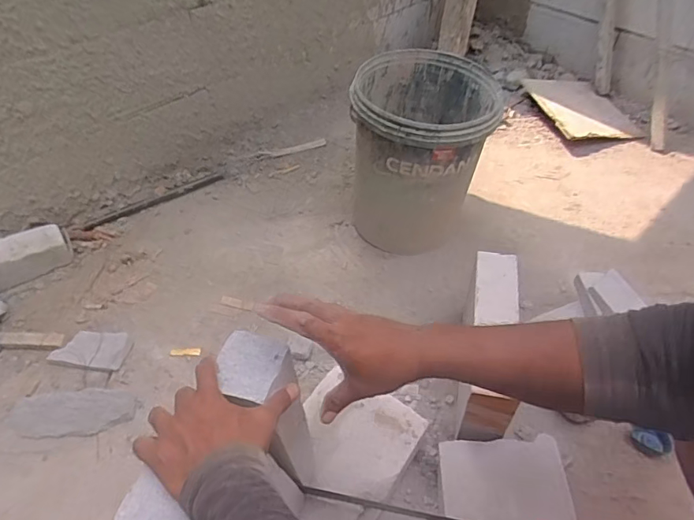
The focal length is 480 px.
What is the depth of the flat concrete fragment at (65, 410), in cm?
84.9
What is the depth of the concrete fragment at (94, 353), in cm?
97.3
